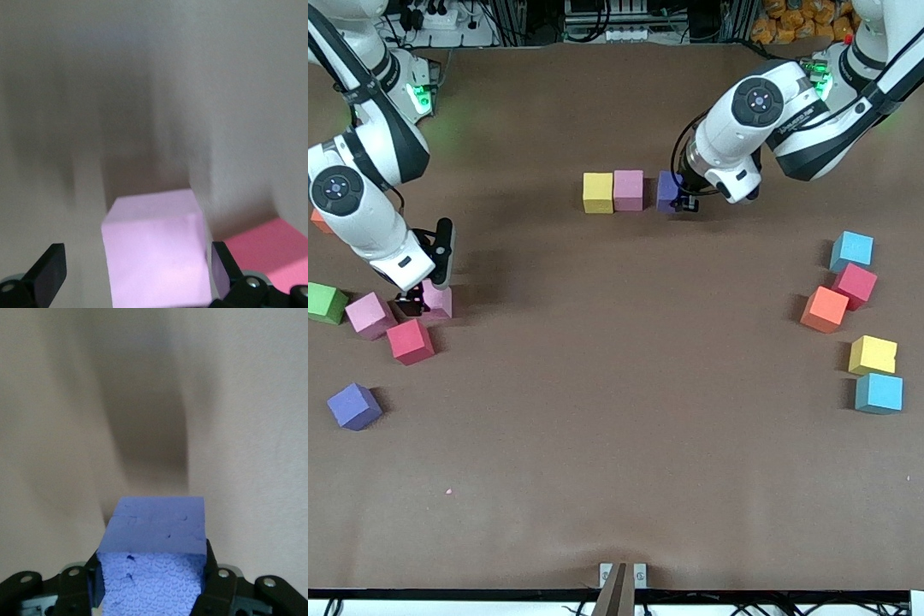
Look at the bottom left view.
How much distance lies between the point at (34, 574) and the purple cube at (153, 554), point to point? Tell me briefly.
Answer: Estimated: 54 millimeters.
How much distance lies between the point at (25, 487) and the point at (307, 568), point to point? Tell me briefly.
Answer: Estimated: 322 millimeters.
How much distance lies between the point at (43, 543) and the point at (212, 469), point to point? Tell me briefly.
Answer: Estimated: 239 millimeters.
How much distance lies between the point at (54, 353) and the point at (59, 428), point to point? Tell me briefly.
Answer: Estimated: 71 millimeters.
camera to the point at (212, 469) distance pls
Tell me briefly.
Answer: Close to 231 millimeters.
Estimate the camera's range to the purple cube at (153, 554). Tell me briefly.
Answer: 124 millimeters from the camera.
is the point at (307, 568) further away than 200 millimeters from cam
Write 1 for yes and 0 for no.
Answer: 1
